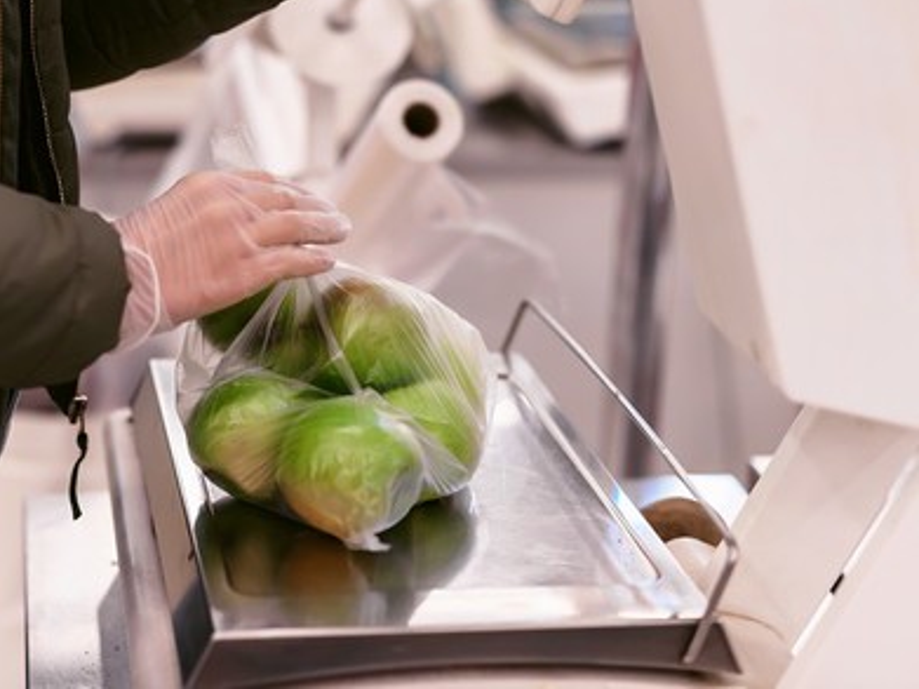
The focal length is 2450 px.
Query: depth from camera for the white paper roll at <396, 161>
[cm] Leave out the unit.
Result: 204.0
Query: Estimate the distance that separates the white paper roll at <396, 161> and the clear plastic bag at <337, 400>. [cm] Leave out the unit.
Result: 73.1
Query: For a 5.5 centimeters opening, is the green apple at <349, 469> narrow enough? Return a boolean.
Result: False
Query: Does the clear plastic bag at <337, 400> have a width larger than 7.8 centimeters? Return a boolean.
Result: True
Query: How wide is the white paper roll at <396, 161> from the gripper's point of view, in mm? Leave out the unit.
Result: 72
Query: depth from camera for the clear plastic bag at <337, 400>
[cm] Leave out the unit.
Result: 132.9
